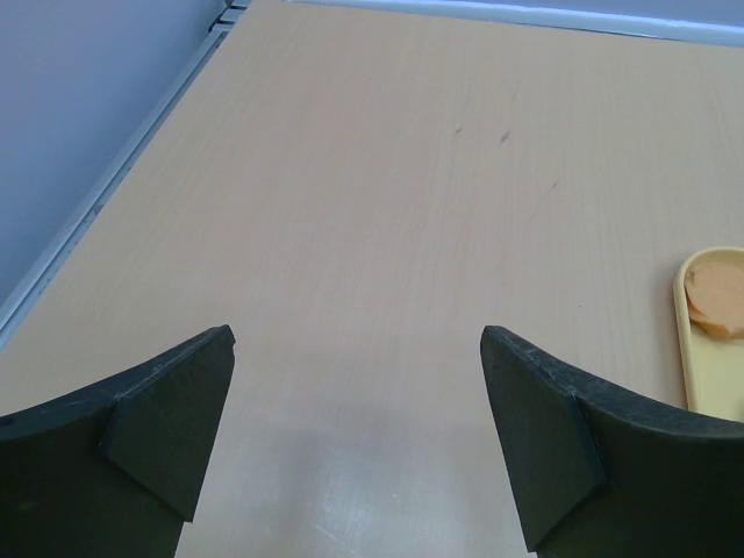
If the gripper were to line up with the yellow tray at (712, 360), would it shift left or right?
Right.
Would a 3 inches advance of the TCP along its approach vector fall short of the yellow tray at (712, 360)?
No.
